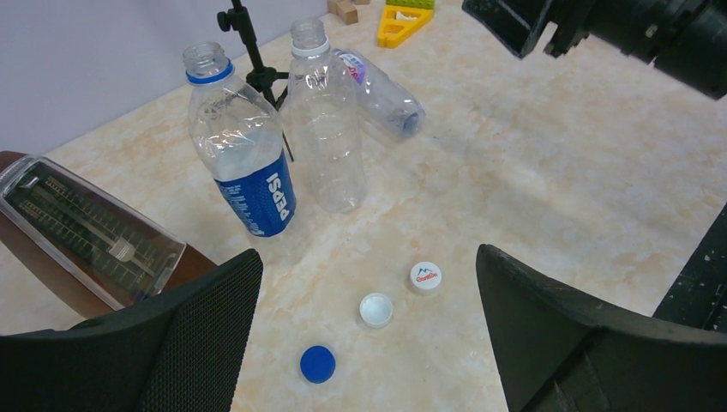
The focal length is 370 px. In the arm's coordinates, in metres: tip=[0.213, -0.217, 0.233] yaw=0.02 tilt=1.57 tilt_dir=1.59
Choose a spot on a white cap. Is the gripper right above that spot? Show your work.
White cap: at (425, 275)
Where the gripper would land: (391, 391)
Offset right in the image ≈ 0.038 m
Offset up in the image ≈ 0.102 m
Image right, in the arm's axes = (cos(yaw), sin(yaw)) = (cos(0.02), sin(0.02)) = (1.000, 0.020)
Image up, in the arm's axes = (-sin(yaw), cos(yaw)) = (-0.020, 1.000)
Move = offset right × image right + offset up × image up = 0.038 × (1.000, 0.020) + 0.102 × (-0.020, 1.000) = (0.036, 0.103) m
Goal = tip + move = (0.213, -0.217) + (0.036, 0.103) = (0.249, -0.114) m
Distance to move = √(0.036² + 0.103²) = 0.109 m
Lined up (within 0.02 m)? 0.109 ≥ 0.02, so no
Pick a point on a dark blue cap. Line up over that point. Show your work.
Dark blue cap: at (316, 360)
Where the gripper would land: (391, 391)
Offset right in the image ≈ -0.066 m
Offset up in the image ≈ 0.025 m
Image right, in the arm's axes = (cos(yaw), sin(yaw)) = (cos(0.02), sin(0.02)) = (1.000, 0.020)
Image up, in the arm's axes = (-sin(yaw), cos(yaw)) = (-0.020, 1.000)
Move = offset right × image right + offset up × image up = -0.066 × (1.000, 0.020) + 0.025 × (-0.020, 1.000) = (-0.067, 0.024) m
Goal = tip + move = (0.213, -0.217) + (-0.067, 0.024) = (0.146, -0.193) m
Distance to move = √((-0.067)² + 0.024²) = 0.071 m
Already lined up (within 0.02 m)? 0.071 ≥ 0.02, so no
